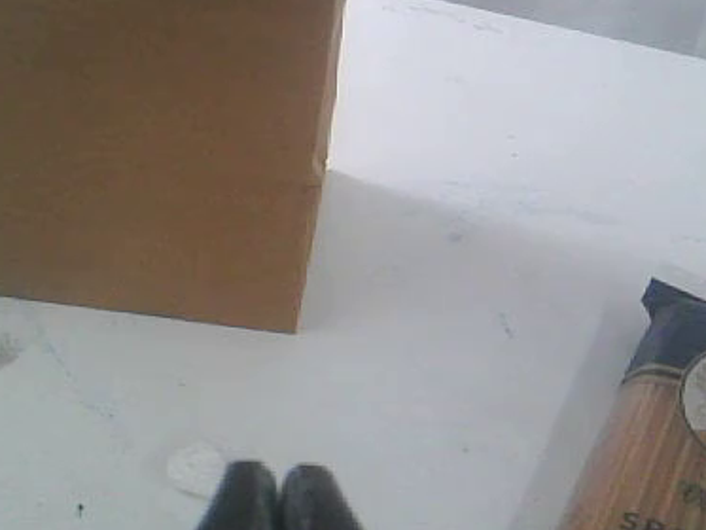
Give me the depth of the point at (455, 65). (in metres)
Around 0.632 metres.
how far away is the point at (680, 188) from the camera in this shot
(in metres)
Around 0.529 metres.
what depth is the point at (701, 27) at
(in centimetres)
Around 74.6 centimetres.
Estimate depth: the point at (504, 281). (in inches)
Around 17.3 inches.
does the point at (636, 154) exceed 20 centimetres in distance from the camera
Yep.
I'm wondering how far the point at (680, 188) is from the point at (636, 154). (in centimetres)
Around 3.8 centimetres.
